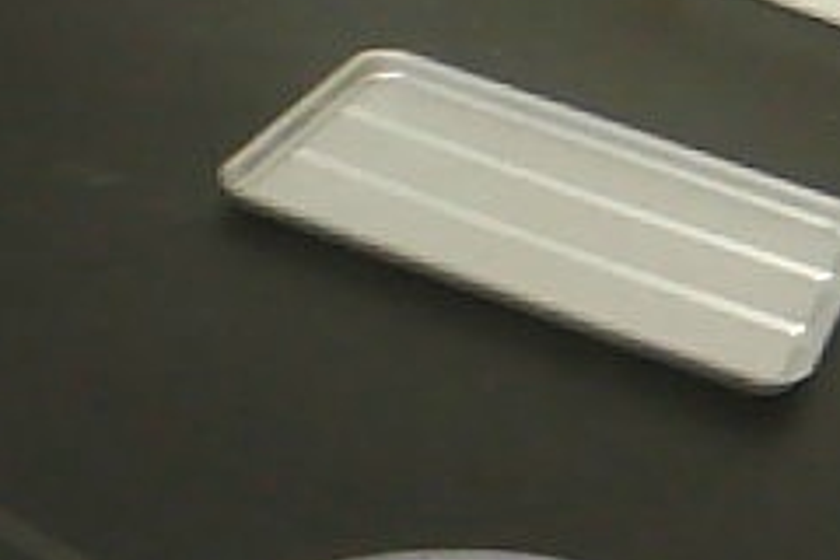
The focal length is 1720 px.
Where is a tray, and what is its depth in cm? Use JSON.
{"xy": [705, 264], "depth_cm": 67.3}
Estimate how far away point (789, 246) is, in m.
0.69
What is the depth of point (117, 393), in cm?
56.6
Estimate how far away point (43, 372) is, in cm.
56.9
